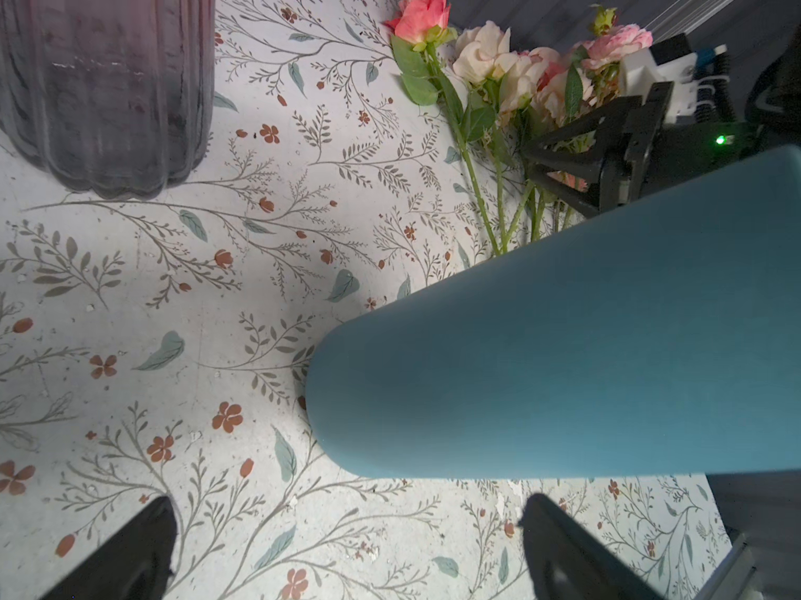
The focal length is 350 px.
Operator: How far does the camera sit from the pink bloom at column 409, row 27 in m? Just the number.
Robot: 0.381
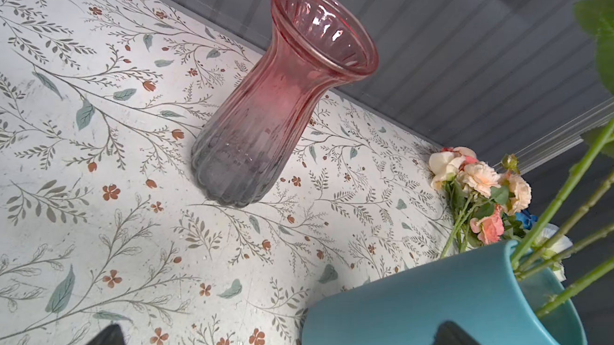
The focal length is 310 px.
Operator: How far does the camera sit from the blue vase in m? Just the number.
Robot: 0.252
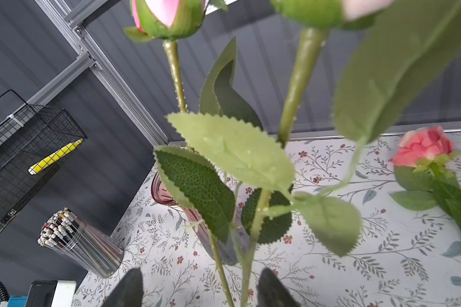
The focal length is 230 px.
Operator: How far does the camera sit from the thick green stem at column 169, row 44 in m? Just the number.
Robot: 0.128
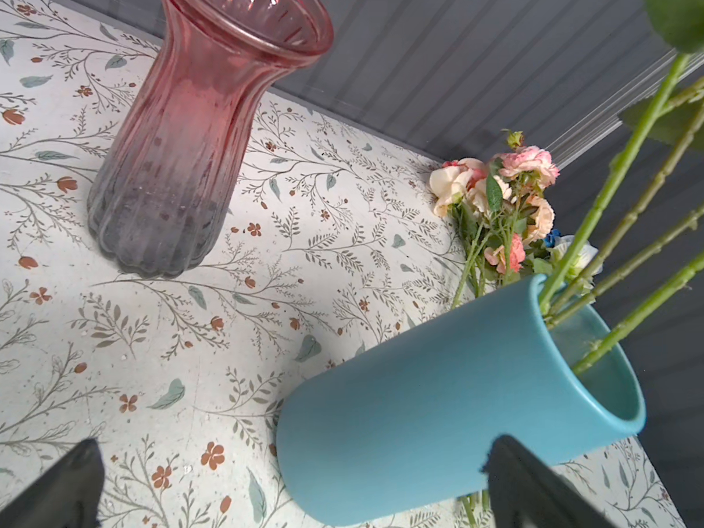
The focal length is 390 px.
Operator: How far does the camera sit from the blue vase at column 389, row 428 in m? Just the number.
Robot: 0.208
